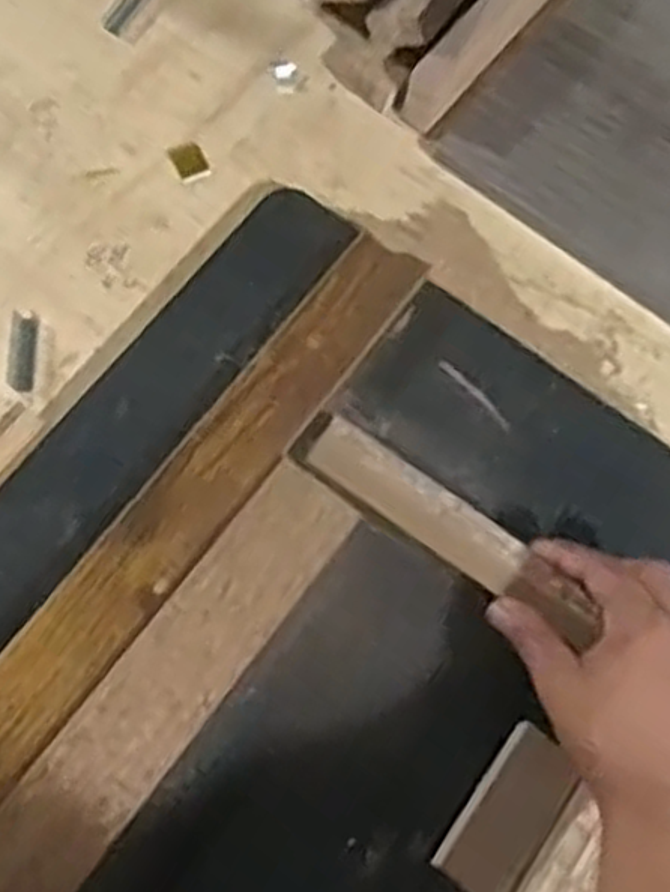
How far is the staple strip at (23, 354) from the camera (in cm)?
59.6
